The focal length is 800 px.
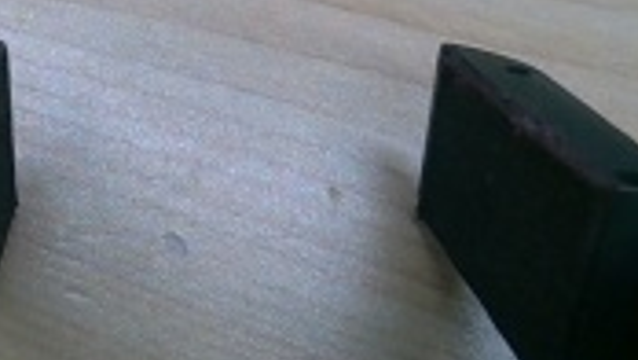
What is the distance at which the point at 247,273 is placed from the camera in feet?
0.344

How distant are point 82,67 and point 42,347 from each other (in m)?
0.040

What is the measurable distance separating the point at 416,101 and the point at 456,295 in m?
0.028

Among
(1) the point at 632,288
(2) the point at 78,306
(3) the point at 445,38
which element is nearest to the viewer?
(1) the point at 632,288

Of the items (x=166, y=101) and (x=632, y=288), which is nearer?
(x=632, y=288)

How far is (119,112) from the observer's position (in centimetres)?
11.0

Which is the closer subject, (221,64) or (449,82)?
(449,82)

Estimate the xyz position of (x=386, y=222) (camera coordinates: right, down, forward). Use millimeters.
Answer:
(8, 5, 111)

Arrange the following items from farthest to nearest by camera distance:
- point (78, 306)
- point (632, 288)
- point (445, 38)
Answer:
point (445, 38), point (78, 306), point (632, 288)

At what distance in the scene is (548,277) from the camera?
0.078 metres

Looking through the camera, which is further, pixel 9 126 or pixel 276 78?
pixel 276 78

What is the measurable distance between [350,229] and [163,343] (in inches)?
1.13

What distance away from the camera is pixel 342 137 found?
115mm

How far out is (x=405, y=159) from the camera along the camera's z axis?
0.379 feet

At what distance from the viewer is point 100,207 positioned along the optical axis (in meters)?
0.104

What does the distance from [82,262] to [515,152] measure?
0.177 ft

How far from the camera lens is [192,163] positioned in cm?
10.9

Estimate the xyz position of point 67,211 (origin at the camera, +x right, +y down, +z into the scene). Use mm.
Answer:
(-33, 4, 103)

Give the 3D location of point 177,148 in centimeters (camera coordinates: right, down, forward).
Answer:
(-2.0, -0.4, 11.0)

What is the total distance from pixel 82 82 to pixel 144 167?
16mm

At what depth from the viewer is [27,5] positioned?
0.114 m

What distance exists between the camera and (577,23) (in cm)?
12.9
